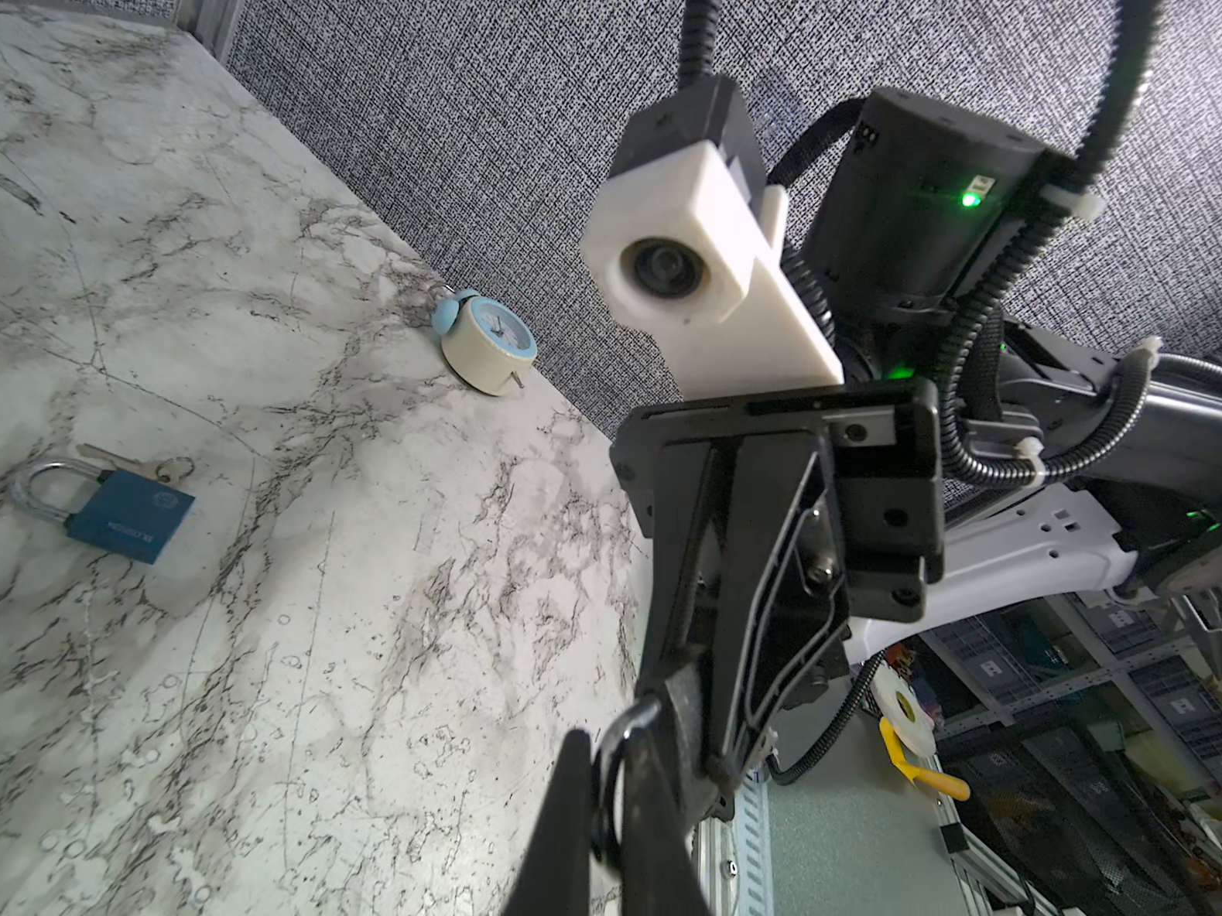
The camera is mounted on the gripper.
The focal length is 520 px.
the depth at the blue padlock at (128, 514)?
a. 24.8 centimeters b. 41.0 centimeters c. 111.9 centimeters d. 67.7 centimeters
a.
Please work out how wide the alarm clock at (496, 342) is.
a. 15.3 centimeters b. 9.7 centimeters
b.
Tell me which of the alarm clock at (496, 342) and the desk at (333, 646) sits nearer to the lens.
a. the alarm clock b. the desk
b.
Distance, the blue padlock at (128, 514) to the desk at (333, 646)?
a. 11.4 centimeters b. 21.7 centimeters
a.
